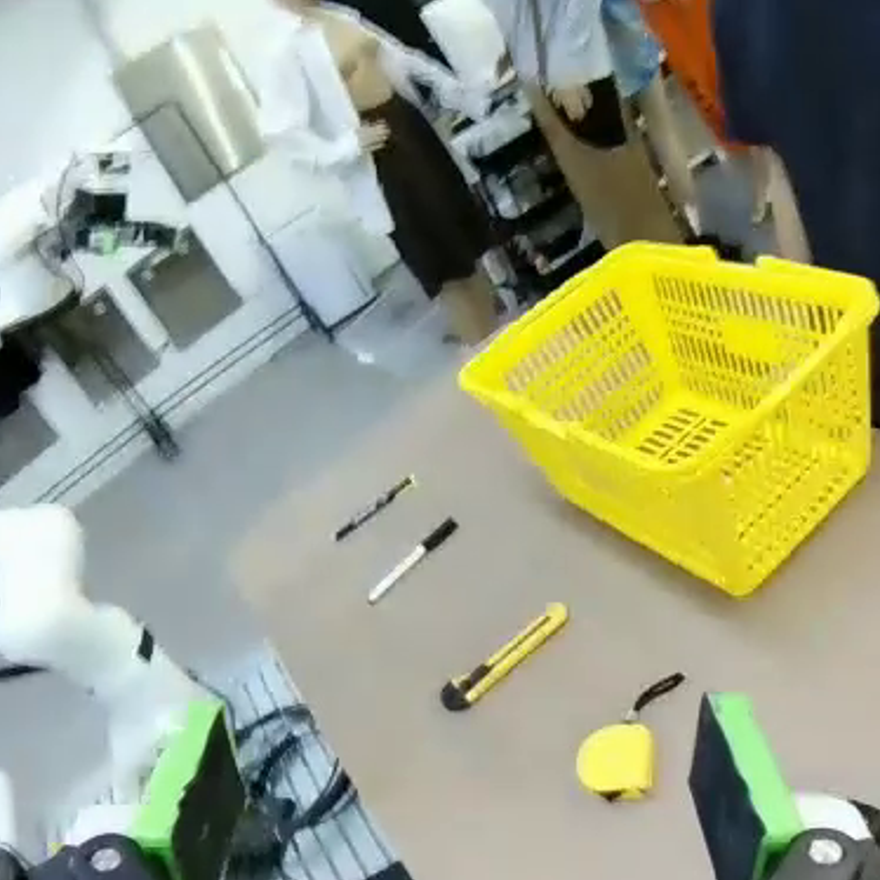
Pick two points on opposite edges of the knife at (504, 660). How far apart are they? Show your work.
True size ~ 14.3 cm
Endpoints: (443, 706), (565, 615)
Apparent size = sqrt((565 - 443)**2 + (706 - 615)**2) = 152 px
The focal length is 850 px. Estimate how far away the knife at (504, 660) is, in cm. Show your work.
Distance from the camera = focal length * true size / apparent size = 850 * 14.3 / 152 = 80.0 cm
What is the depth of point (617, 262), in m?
0.886
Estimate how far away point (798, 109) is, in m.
0.816
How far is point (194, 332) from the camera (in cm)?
420.7
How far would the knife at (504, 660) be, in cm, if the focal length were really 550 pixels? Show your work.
Distance from the camera = focal length * true size / apparent size = 550 * 14.3 / 152 = 51.7 cm
